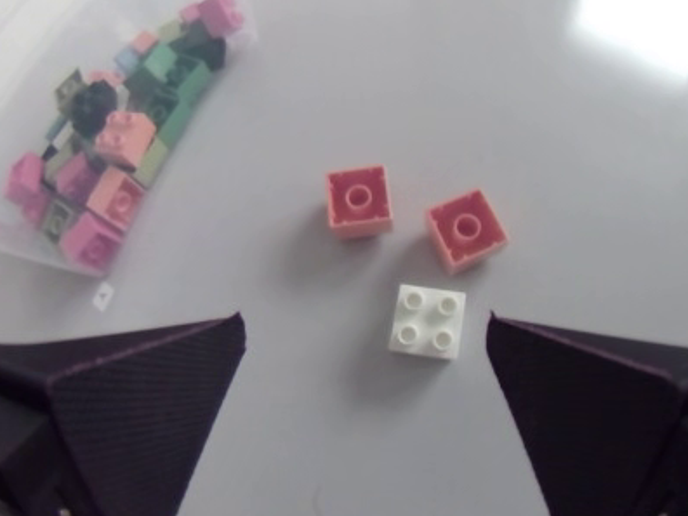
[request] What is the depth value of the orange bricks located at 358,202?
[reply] About 20.5 cm
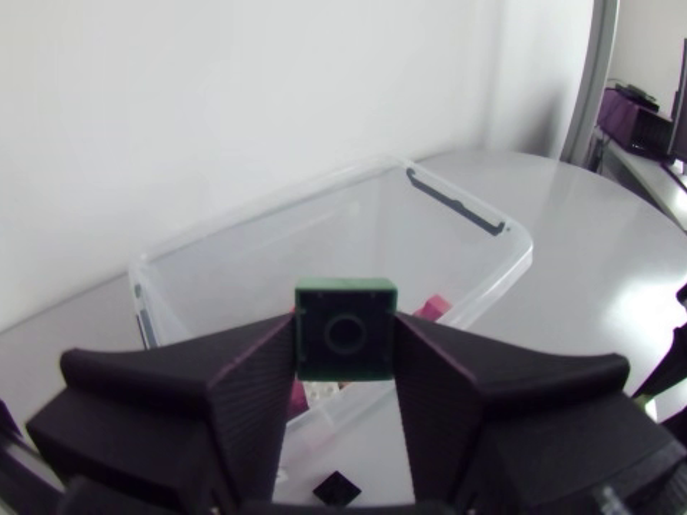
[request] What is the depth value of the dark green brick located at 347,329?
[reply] About 9.9 cm
